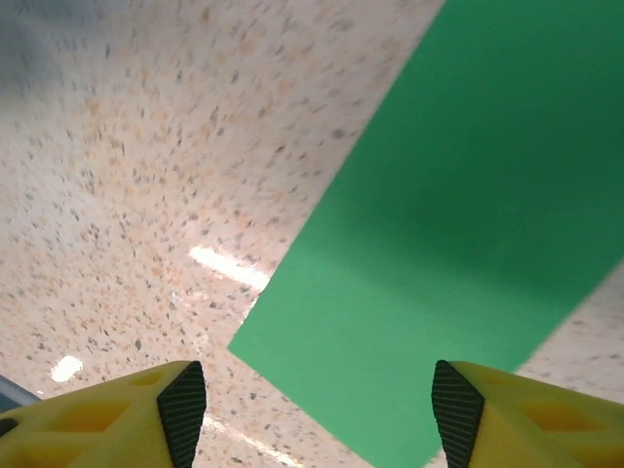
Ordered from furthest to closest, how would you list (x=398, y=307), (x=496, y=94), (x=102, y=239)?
(x=102, y=239), (x=398, y=307), (x=496, y=94)

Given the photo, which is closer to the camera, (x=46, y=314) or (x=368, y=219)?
(x=368, y=219)

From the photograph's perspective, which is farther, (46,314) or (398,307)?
(46,314)

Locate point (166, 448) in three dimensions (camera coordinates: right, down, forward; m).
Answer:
(-0.028, 0.040, 0.072)

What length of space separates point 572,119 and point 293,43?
97 mm

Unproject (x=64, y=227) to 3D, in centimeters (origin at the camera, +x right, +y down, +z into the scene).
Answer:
(-12.0, -0.5, 18.2)

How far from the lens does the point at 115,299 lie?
0.183m

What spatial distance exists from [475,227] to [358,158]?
0.159 feet

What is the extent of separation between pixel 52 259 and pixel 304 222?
13.4cm

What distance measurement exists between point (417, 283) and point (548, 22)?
0.094 meters

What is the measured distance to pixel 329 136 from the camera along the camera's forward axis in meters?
0.141

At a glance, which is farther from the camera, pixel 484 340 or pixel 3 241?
pixel 3 241

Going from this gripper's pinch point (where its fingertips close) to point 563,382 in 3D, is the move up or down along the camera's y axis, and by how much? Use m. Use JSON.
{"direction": "down", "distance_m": 0.018}

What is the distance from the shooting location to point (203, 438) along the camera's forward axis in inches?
7.29

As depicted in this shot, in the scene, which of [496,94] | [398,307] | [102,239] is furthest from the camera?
[102,239]

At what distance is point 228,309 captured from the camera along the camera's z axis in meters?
0.167

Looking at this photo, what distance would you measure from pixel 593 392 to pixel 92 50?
237mm

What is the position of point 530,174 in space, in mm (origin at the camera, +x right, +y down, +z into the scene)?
(73, -21, 126)

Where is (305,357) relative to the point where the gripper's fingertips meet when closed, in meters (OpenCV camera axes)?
(-0.005, 0.016, 0.069)

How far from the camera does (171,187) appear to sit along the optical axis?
0.535 ft

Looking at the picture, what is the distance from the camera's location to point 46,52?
0.544 feet

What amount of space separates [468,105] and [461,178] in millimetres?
24

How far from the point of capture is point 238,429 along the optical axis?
17.9 centimetres

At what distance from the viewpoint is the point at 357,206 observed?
5.66 inches

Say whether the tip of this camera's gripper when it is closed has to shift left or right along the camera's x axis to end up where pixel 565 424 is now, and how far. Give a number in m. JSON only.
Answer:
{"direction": "right", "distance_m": 0.044}

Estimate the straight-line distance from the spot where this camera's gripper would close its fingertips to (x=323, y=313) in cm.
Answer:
6.3

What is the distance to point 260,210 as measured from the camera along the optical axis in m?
0.154
